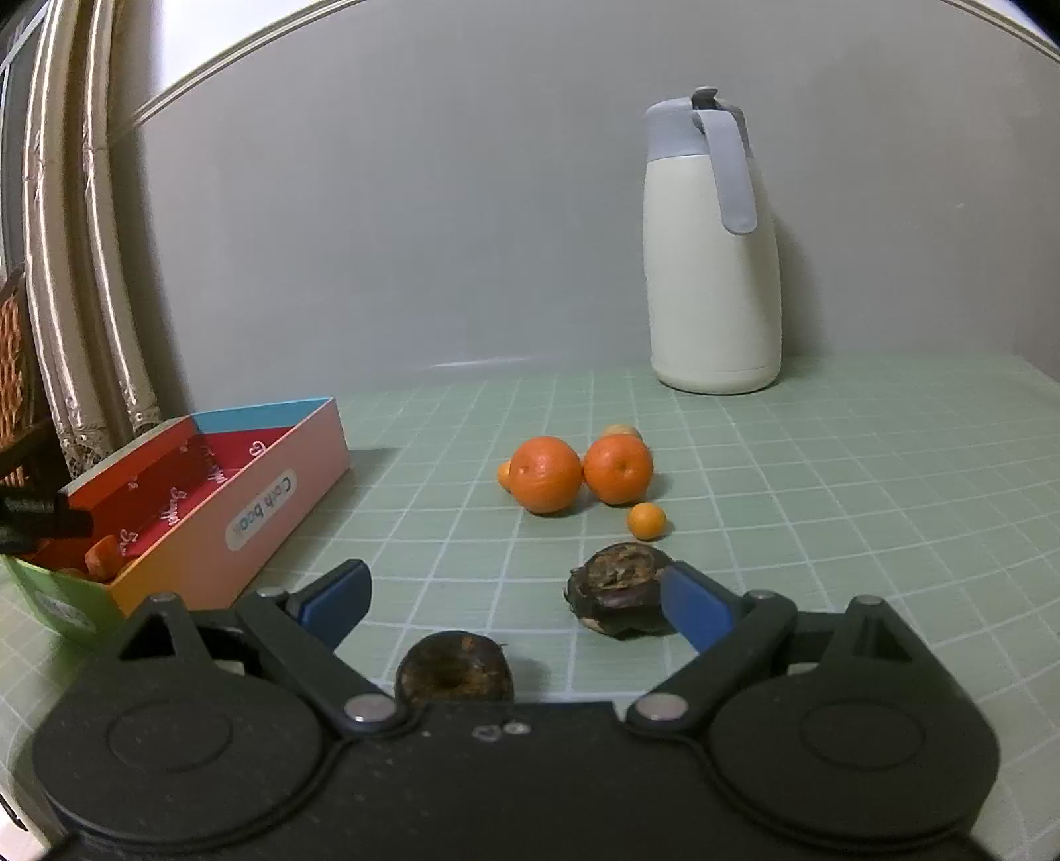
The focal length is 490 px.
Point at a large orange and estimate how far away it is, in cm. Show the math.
Pixel: (546, 467)
Opposite edges: (545, 436), (545, 513)
Span in pixels = 513 − 436 = 77 px
Real span ≈ 4.3 cm
Distance from the camera = focal length × real span / span in pixels = 490 × 4.3 / 77 = 27.4 cm
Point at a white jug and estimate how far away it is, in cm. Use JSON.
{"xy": [712, 270], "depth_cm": 37.2}
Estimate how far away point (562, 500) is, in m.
0.273
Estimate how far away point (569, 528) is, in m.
0.270
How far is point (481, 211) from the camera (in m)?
0.519
